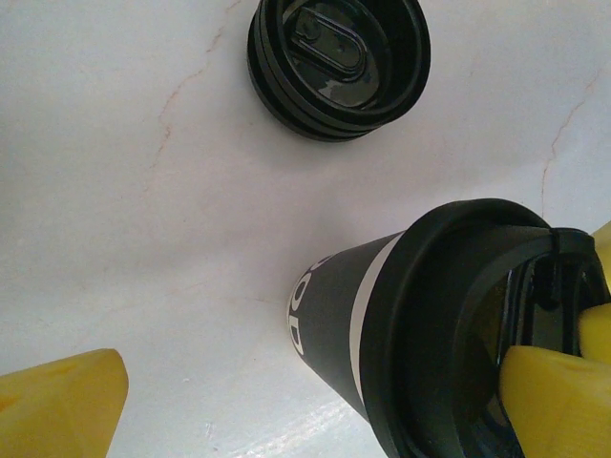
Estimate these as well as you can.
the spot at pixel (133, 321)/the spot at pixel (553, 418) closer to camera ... the spot at pixel (553, 418)
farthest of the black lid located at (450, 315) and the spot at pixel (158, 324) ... the spot at pixel (158, 324)
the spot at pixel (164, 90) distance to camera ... 7.5 in
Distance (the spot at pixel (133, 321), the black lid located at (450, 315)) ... 5.7 in
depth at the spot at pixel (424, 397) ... 3.4 in
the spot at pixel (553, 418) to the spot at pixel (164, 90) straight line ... 7.9 in
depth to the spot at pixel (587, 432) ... 2.6 in
